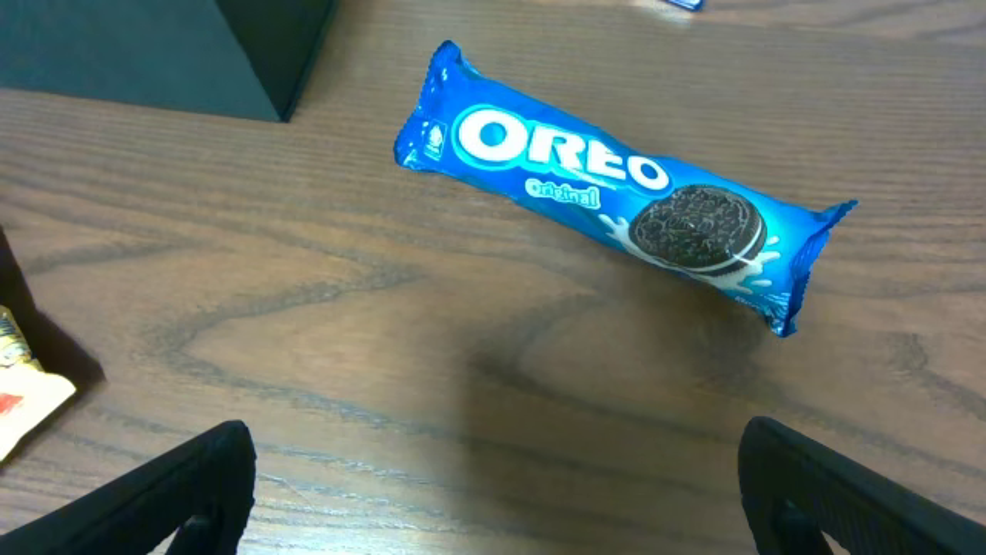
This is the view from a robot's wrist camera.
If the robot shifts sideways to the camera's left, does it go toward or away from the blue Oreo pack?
Away from.
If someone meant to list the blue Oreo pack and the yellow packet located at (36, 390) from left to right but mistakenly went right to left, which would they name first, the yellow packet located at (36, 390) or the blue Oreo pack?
The blue Oreo pack.
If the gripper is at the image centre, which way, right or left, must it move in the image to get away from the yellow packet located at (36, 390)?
Right.
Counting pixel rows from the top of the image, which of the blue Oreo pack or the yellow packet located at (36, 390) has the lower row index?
The blue Oreo pack.
